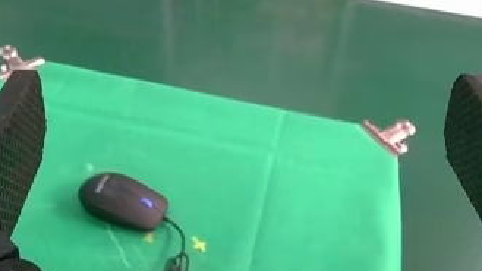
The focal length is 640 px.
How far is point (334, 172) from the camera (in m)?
0.812
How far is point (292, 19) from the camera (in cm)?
239.9
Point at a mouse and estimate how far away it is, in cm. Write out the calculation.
Location: (116, 198)
Endpoints: (82, 185), (162, 217)
Apparent size = sqrt((162 - 82)^2 + (217 - 185)^2) = 86 px
Physical size: about 9.7 cm
Depth = focal length * physical size / apparent size = 640 * 9.7 / 86 = 72.2 cm
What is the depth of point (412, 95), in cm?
203.8
